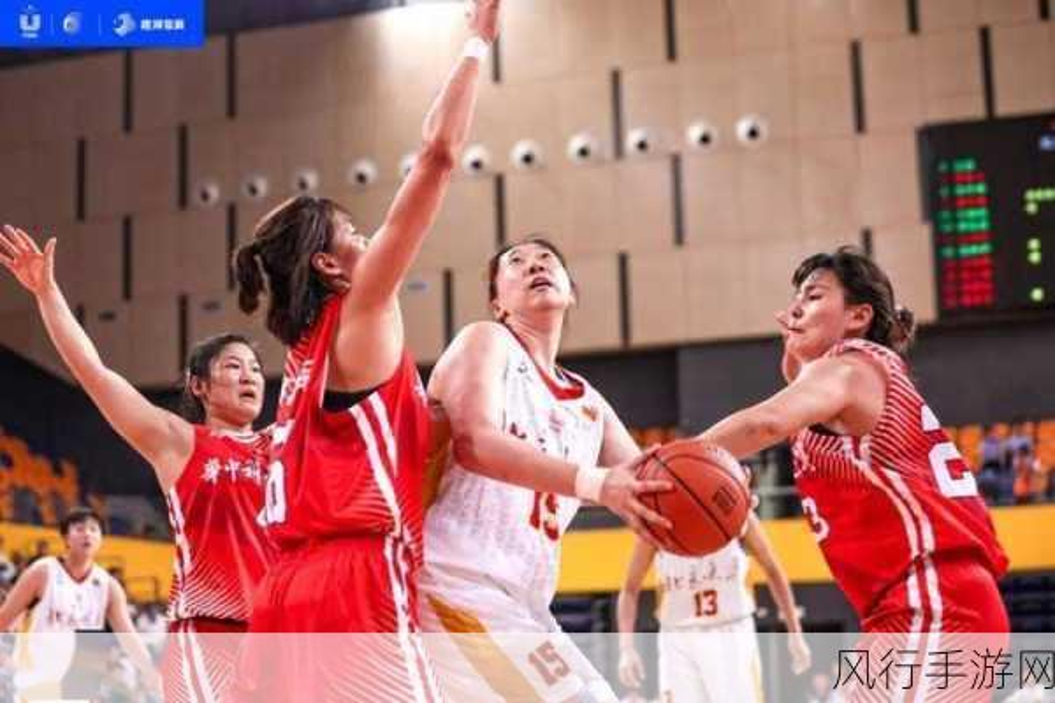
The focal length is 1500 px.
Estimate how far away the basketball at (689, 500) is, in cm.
329.1
